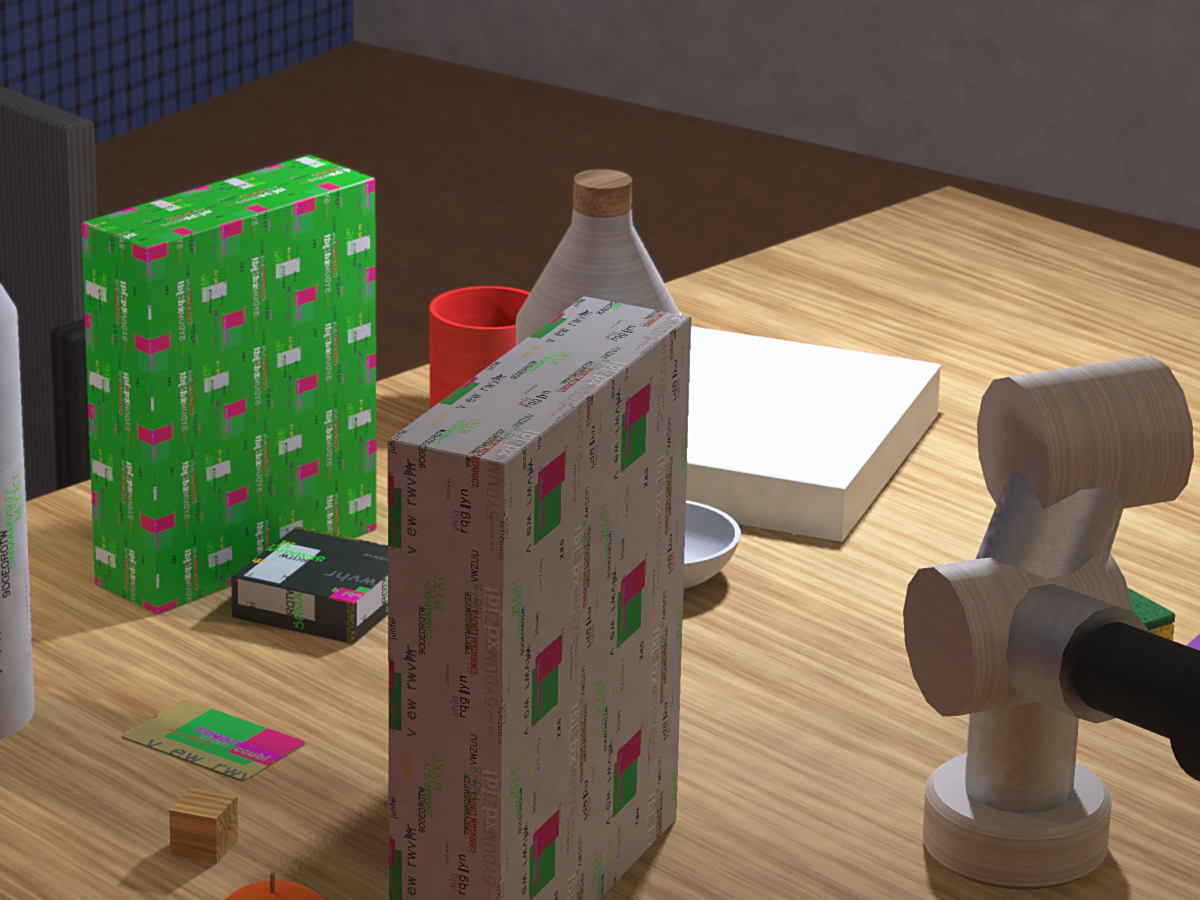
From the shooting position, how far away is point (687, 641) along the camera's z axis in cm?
220.1

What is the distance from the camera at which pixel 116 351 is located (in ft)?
7.137

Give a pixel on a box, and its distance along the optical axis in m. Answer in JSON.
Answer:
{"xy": [315, 585], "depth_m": 2.197}

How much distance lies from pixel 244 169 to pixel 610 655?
3.857 meters

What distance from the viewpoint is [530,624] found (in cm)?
178.5

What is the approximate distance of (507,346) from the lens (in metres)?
2.420

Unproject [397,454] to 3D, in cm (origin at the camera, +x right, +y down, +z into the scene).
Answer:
(-9.2, 0.2, 174.8)

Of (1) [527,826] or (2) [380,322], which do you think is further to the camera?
(2) [380,322]

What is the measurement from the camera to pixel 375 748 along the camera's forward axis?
207.4 cm

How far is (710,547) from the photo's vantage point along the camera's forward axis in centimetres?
229.1

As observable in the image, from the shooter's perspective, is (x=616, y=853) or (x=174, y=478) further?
(x=174, y=478)

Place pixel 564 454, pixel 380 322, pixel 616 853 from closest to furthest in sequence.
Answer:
pixel 564 454
pixel 616 853
pixel 380 322

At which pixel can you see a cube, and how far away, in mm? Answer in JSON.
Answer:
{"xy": [203, 825], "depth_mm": 1950}

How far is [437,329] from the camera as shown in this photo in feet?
7.978

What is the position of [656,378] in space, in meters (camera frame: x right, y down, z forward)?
(0.027, -0.035, 1.869)

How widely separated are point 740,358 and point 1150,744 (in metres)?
0.506

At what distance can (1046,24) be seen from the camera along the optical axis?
5539mm

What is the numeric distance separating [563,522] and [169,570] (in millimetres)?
478

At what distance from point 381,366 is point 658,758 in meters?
3.036
